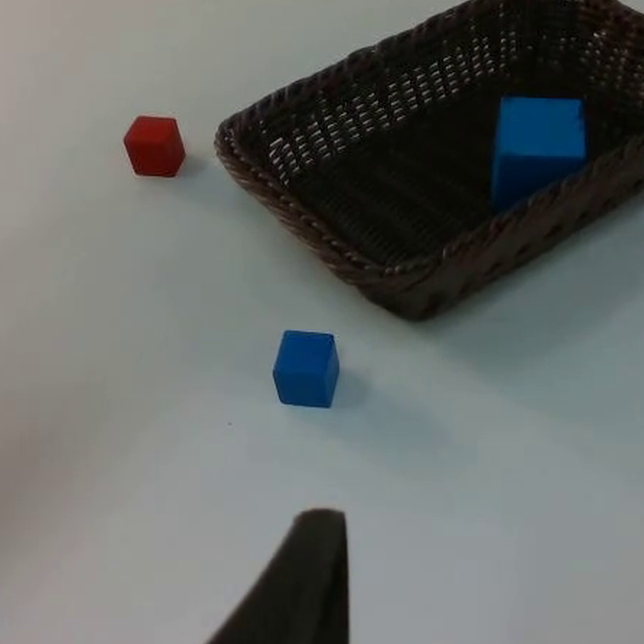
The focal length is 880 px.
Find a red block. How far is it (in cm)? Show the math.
Pixel: (152, 140)
Edges: (154, 117), (154, 175)
Size in the image = 175 - 117 = 58 px
Actual size ≈ 3.9 cm
Depth = focal length × actual size / size in the image = 880 × 3.9 / 58 = 59.2 cm
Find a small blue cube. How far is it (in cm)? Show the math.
Pixel: (540, 132)
Edges: (494, 153), (585, 158)
Size in the image = √((585 - 494)² + (158 - 153)²) = 91 px
Actual size ≈ 5.2 cm
Depth = focal length × actual size / size in the image = 880 × 5.2 / 91 = 50.3 cm
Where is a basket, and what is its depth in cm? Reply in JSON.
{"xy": [367, 155], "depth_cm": 59.7}
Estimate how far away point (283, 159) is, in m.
0.567
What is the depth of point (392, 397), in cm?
48.3
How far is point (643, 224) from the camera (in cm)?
56.1
